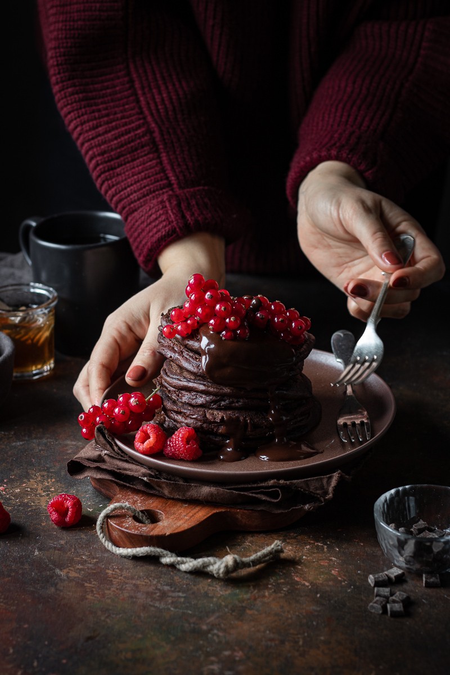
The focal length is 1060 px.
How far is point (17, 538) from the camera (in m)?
0.695
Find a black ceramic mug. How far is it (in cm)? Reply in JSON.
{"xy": [81, 270], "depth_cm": 95.2}
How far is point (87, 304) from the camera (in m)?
0.964
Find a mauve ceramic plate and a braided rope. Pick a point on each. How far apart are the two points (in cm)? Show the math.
Mauve ceramic plate: at (315, 439), depth ≈ 75.4 cm
Braided rope: at (185, 562), depth ≈ 65.9 cm
Offset across the image ≈ 11.1 cm
Depth offset = 75.4 − 65.9 = 9.5 cm
Straight-line distance = √(offset across the image² + depth offset²) = √(11.1² + 9.5²) = 14.6 cm
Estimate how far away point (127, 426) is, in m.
0.754
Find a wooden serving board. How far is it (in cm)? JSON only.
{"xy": [179, 518], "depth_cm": 68.5}
